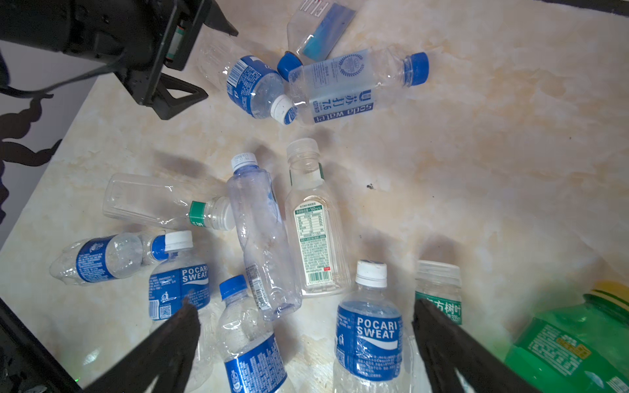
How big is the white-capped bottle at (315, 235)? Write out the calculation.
True size ≈ 16.0 cm
Endpoints: (299, 139), (325, 295)
Size in the image = √((325 − 299)² + (295 − 139)²) = 158 px
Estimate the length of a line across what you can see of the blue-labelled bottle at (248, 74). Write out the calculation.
True size ≈ 6.0 cm
Endpoints: (231, 99), (260, 59)
Size in the image = √((260 − 231)² + (99 − 59)²) = 49 px
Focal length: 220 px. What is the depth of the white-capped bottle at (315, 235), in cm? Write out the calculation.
Distance from the camera = focal length × true size ÷ size in the image = 220 × 16.0 ÷ 158 = 22.3 cm
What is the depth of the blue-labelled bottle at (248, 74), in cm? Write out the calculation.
Distance from the camera = focal length × true size ÷ size in the image = 220 × 6.0 ÷ 49 = 26.9 cm
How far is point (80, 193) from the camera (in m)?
0.375
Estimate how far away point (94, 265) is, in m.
0.277
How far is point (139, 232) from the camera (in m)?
0.315
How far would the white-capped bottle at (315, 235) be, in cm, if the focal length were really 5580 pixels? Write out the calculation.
Distance from the camera = focal length × true size ÷ size in the image = 5580 × 16.0 ÷ 158 = 565.1 cm
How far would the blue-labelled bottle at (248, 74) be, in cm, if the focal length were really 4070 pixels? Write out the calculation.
Distance from the camera = focal length × true size ÷ size in the image = 4070 × 6.0 ÷ 49 = 498.4 cm
